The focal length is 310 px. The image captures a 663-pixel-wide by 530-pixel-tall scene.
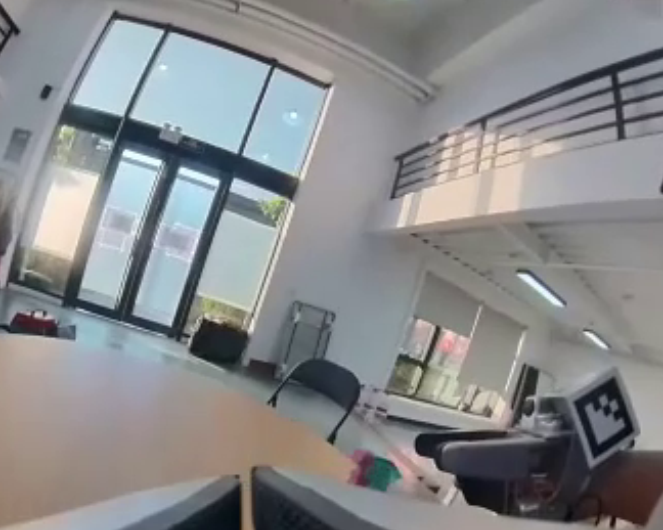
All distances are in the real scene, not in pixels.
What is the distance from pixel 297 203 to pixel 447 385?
407.1 cm

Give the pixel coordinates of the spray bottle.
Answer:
[373,469]

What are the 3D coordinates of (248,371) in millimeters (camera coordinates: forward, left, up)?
(3417, 947, -1254)

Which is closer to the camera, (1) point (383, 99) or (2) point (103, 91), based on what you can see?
(2) point (103, 91)

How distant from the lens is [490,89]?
11.418 feet

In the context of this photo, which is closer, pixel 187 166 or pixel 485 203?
pixel 485 203

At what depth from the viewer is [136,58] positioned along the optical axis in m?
3.392

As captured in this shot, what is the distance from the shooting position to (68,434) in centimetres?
27.2

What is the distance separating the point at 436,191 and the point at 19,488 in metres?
3.642

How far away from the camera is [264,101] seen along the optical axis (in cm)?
408.3

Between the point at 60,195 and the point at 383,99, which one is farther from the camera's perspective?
the point at 383,99

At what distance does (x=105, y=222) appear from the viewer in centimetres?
321.7

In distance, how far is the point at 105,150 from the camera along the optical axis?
3.220 metres

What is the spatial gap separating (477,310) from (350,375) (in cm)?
480.9

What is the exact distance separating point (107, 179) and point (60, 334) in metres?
2.671

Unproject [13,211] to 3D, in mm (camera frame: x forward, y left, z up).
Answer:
(2364, 3468, 808)

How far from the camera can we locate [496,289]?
561.8 cm

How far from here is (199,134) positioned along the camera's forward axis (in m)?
3.728
